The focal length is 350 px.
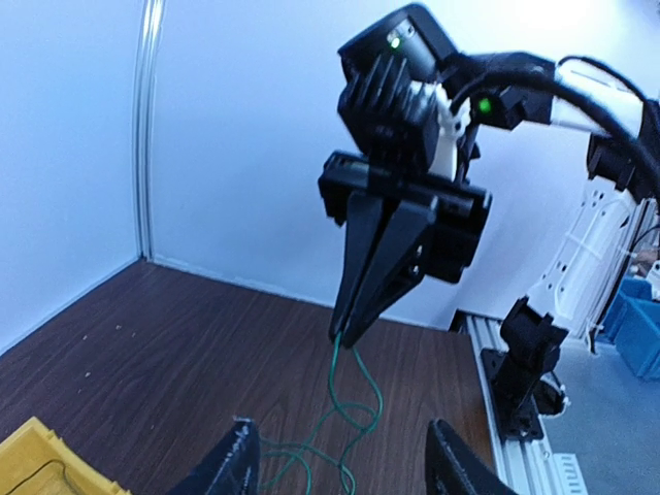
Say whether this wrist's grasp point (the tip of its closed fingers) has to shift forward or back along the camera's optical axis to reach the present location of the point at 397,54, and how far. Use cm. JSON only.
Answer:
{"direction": "forward", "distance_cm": 10.0}

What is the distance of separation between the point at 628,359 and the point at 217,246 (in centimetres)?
91.8

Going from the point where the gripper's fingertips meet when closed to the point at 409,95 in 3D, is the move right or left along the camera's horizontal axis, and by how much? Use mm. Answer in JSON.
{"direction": "right", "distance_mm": 24}

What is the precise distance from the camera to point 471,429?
1.304 ft

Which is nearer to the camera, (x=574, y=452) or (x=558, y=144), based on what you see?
(x=574, y=452)

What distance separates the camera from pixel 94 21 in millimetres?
405

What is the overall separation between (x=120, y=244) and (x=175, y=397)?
43.0cm

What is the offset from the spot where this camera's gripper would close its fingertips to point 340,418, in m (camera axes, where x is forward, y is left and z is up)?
(0.307, -0.001, -0.146)

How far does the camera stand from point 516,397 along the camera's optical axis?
431mm

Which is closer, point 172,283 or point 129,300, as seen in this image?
point 129,300

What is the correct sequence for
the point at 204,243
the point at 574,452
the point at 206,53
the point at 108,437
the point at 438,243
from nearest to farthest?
the point at 438,243
the point at 108,437
the point at 574,452
the point at 206,53
the point at 204,243

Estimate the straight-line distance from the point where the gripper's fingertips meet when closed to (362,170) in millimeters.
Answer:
144

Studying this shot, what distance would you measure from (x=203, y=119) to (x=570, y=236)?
2.135ft

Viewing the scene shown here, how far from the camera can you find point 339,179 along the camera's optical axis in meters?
0.19

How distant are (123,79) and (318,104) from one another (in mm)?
400

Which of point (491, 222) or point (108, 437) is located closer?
point (108, 437)

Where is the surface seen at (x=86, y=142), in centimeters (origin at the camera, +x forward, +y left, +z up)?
(49.1, 45.7, 20.8)

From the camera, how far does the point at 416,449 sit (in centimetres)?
36.5

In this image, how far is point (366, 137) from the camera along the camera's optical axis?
0.14m

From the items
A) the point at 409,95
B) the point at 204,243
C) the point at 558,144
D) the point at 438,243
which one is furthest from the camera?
the point at 204,243

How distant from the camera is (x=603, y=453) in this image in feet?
1.11

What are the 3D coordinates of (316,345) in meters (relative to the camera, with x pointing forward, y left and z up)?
(0.523, 0.035, -0.136)

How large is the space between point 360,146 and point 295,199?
493mm

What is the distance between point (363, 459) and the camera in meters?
0.34

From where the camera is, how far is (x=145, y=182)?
0.66 m

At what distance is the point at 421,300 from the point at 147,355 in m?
0.50

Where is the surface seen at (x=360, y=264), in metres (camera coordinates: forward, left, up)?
(0.174, -0.011, -0.003)
